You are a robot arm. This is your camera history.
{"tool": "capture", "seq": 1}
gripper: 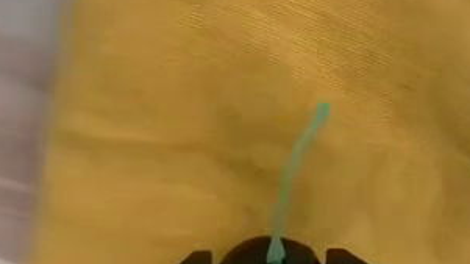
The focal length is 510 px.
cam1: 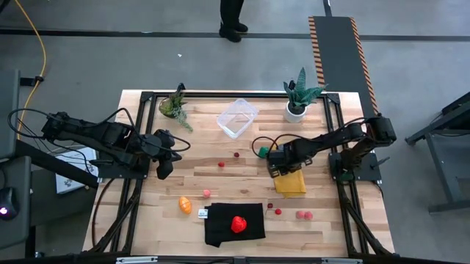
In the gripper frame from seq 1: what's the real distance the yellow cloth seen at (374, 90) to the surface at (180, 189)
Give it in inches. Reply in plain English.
Taking depth into account, the yellow cloth seen at (374, 90) and the surface at (180, 189) are 1.8 inches apart.
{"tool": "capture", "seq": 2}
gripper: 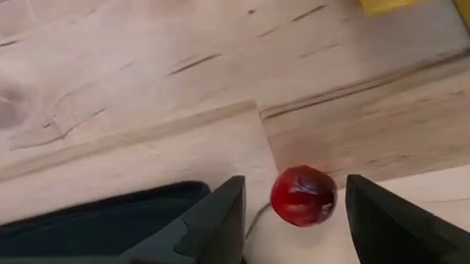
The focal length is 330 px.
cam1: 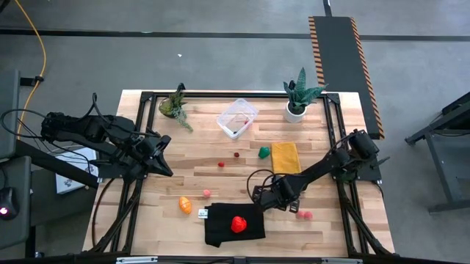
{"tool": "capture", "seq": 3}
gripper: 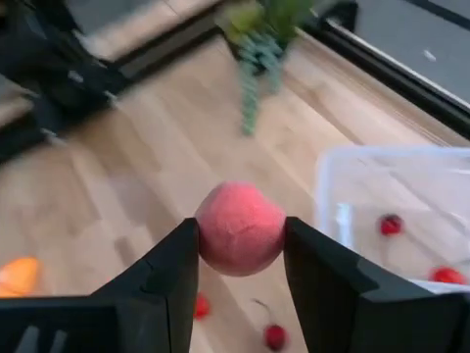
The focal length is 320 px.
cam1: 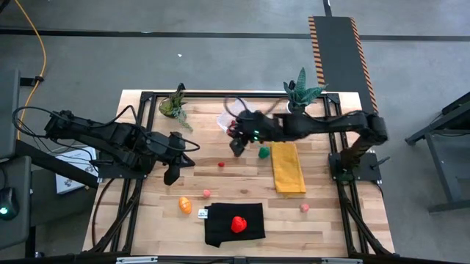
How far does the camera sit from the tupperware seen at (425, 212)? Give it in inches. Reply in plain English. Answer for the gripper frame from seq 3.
Looking through the camera, the tupperware seen at (425, 212) is about 13.5 inches away.
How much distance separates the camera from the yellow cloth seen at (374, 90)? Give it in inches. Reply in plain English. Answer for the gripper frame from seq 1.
Seen from the camera, the yellow cloth seen at (374, 90) lies at a depth of 4.3 inches.
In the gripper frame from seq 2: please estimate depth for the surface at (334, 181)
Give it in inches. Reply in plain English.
The surface at (334, 181) has a depth from the camera of 4.9 inches.
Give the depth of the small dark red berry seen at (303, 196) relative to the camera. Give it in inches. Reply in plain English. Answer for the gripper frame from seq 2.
The z-distance from the camera to the small dark red berry seen at (303, 196) is 4.3 inches.
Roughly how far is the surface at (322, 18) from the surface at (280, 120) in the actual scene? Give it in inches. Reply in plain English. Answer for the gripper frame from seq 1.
The distance from the surface at (322, 18) to the surface at (280, 120) is 0.9 inches.
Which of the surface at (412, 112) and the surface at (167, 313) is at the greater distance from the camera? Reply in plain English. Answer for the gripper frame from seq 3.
Between the surface at (412, 112) and the surface at (167, 313), the one lying at greater depth is the surface at (412, 112).
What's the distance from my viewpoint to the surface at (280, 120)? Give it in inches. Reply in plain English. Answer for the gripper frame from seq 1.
The surface at (280, 120) appears at a camera distance of 4.3 inches.
